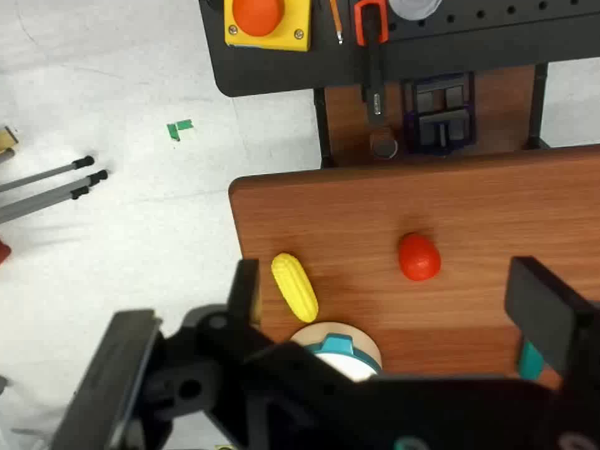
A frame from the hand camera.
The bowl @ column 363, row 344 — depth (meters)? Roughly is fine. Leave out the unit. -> 0.52
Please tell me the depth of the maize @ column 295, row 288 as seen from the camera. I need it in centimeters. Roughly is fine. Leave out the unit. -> 49
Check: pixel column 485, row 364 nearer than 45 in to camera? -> Yep.
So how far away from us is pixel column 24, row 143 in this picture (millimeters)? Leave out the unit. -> 1279
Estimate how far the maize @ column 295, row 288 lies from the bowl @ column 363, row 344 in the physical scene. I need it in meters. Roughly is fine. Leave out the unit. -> 0.11
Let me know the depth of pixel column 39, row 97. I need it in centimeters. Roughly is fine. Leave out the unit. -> 121
